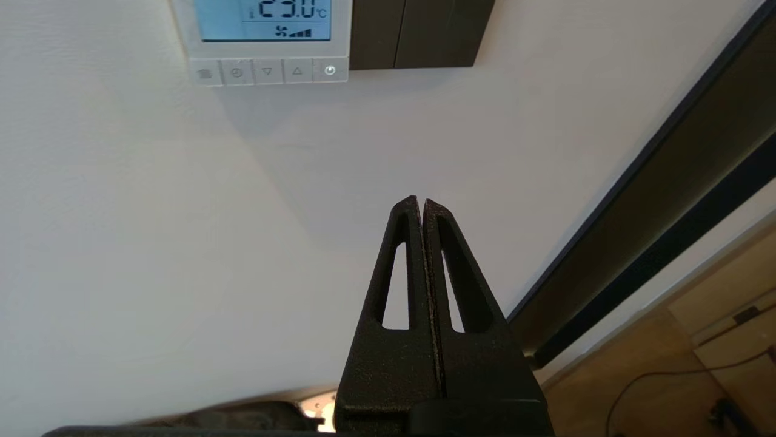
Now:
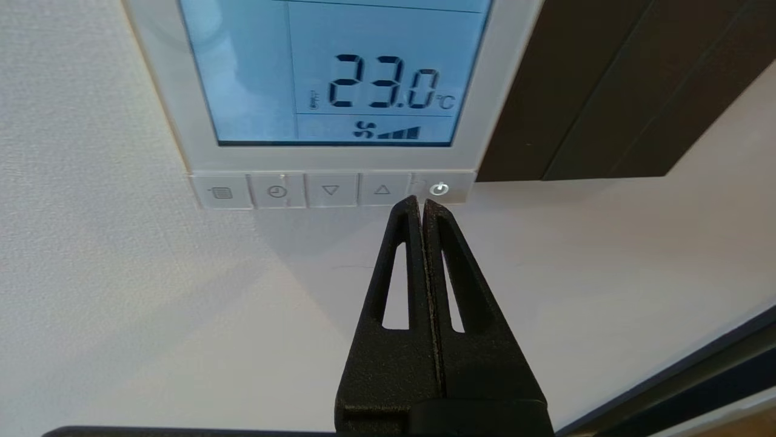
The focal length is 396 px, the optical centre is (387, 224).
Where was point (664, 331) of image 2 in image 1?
[534, 213]
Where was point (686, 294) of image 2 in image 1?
[536, 173]
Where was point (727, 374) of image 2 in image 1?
[617, 278]
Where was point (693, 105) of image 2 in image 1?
[470, 13]
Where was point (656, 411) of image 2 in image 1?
[573, 322]
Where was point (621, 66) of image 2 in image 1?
out of view
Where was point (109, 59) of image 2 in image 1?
out of view
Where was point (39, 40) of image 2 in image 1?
out of view
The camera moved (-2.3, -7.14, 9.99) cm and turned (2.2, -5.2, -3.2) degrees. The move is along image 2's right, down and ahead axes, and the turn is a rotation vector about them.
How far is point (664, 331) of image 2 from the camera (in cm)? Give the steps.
Same point in image 1: (534, 213)
Lens distortion: small
With the camera's turn undone = (534, 213) rotated by (-2.2, 5.2, 3.2) degrees = (576, 238)
Parallax in y = 238 - 331 = -93 px
Pixels from centre = 238 - 224 = 14 px
Depth = (focal length * move down - pixels from centre * move ahead) / parallax = (396 * (-7.14) - 14 * 9.99) / (-93) = (-2827.44 - 139.86) / (-93) = -2967.3 / (-93) = 31.9 cm
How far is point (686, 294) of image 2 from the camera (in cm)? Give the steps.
Same point in image 1: (536, 173)
Lens distortion: small
With the camera's turn undone = (536, 173) rotated by (-2.2, 5.2, 3.2) degrees = (580, 196)
Parallax in x = 580 - 686 = -106 px
Pixels from centre = 580 - 387 = 193 px
Depth = (focal length * move right - pixels from centre * move ahead) / parallax = (396 * (-2.3) - 193 * 9.99) / (-106) = (-910.8 - 1928.07) / (-106) = -2838.87 / (-106) = 26.8 cm
